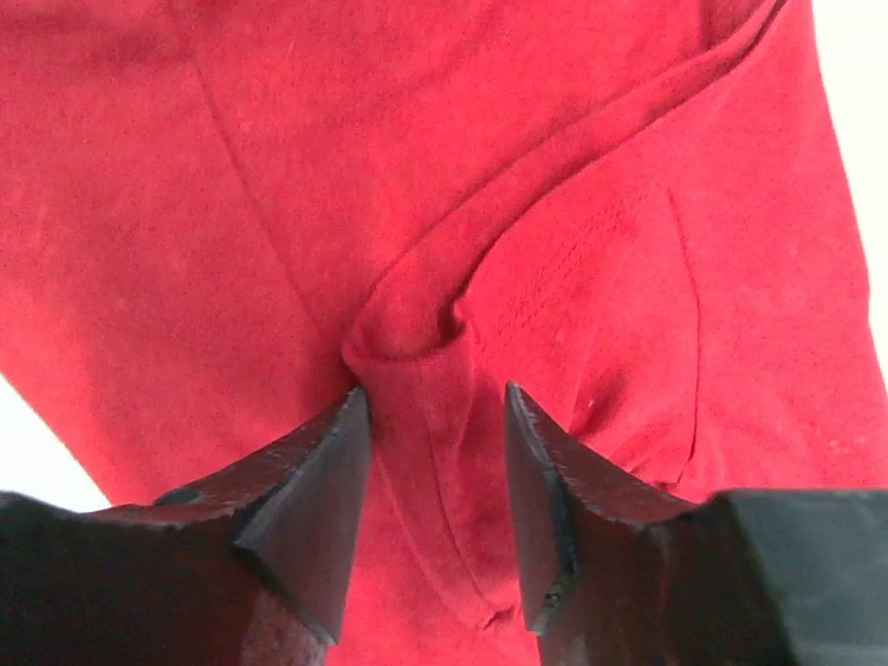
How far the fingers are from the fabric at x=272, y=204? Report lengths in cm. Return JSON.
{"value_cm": 6.9}
